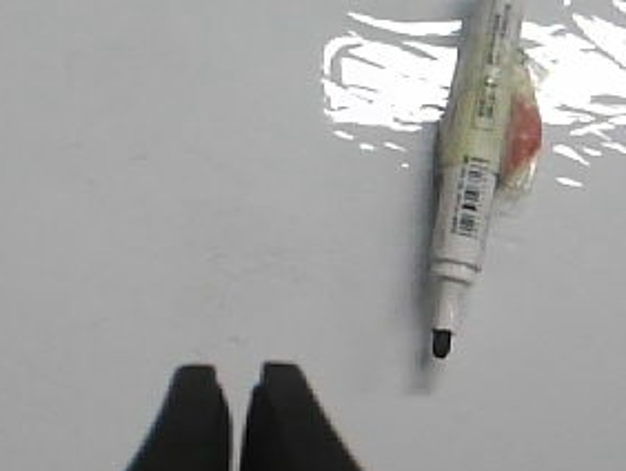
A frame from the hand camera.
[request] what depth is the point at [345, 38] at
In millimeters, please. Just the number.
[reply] 359
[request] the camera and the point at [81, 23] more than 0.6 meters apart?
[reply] No
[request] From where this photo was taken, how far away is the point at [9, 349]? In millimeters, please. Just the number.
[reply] 319
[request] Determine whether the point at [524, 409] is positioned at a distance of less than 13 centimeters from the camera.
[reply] No
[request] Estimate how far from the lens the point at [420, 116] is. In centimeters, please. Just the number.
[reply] 35.1
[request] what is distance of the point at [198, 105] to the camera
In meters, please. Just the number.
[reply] 0.349
